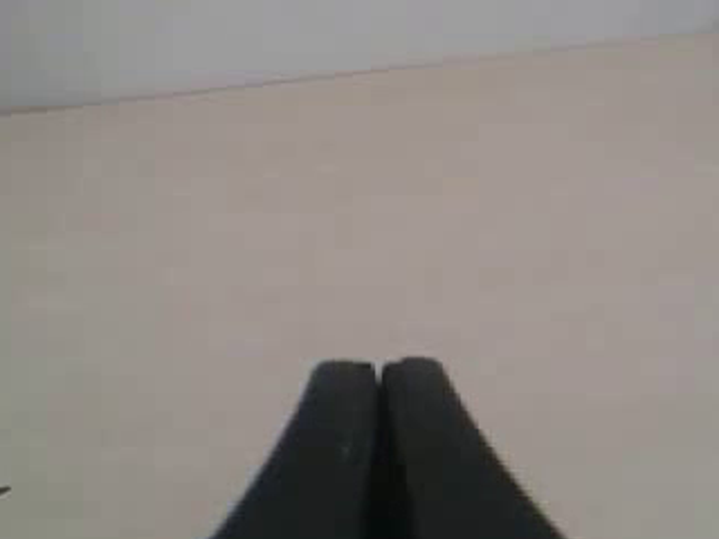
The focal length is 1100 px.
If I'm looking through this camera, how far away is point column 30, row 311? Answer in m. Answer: Depth: 0.510 m.
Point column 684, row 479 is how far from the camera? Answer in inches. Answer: Close to 15.5 in.
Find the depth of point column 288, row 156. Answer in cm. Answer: 60.9 cm.
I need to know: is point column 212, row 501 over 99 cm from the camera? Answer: No.
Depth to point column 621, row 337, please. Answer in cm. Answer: 45.7 cm or so.
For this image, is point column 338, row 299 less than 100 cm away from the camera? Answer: Yes.
